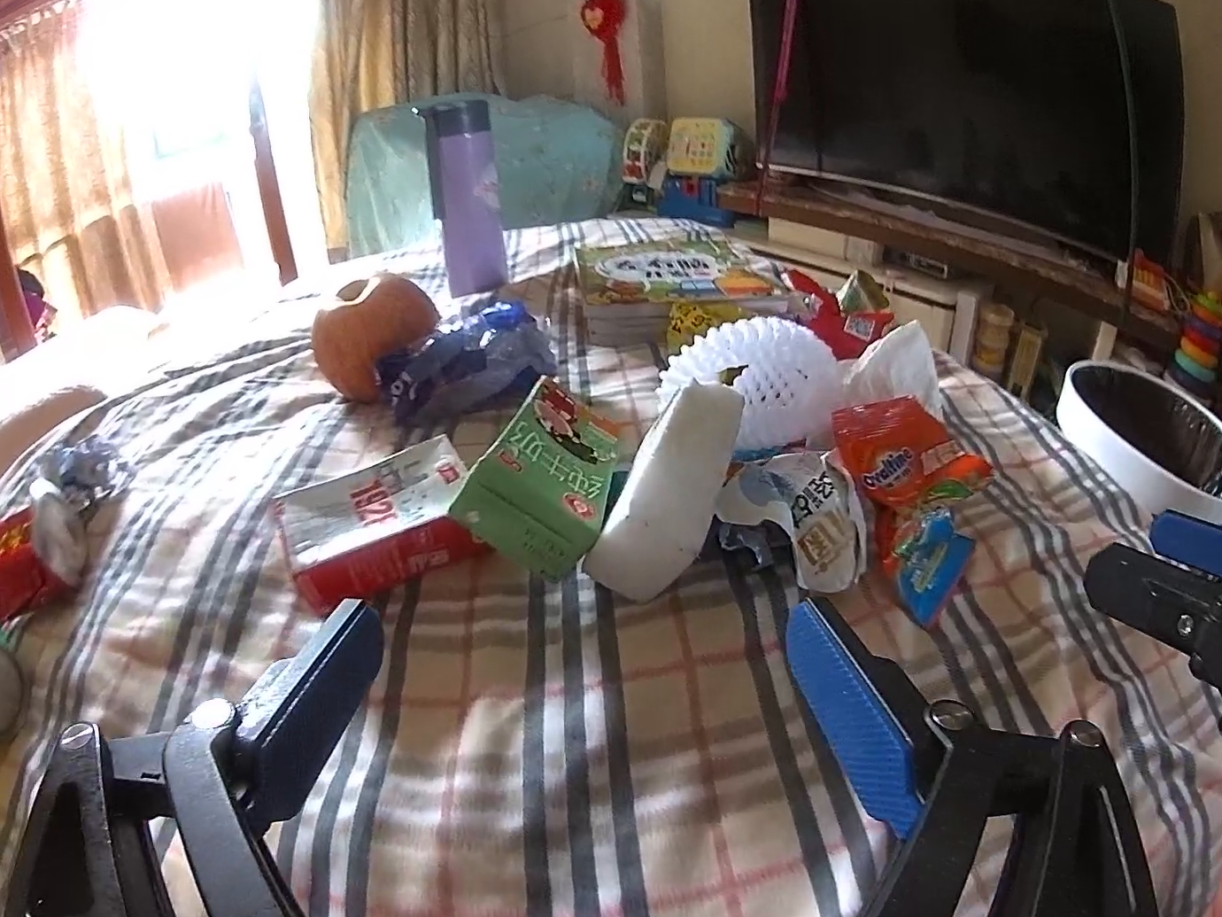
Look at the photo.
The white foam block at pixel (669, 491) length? 8.6 centimetres
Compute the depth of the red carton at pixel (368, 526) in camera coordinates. 20.1 centimetres
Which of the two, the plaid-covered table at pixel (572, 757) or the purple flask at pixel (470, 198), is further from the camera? The purple flask
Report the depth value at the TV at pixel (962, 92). 84.6 centimetres
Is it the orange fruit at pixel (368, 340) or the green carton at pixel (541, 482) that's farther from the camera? The orange fruit
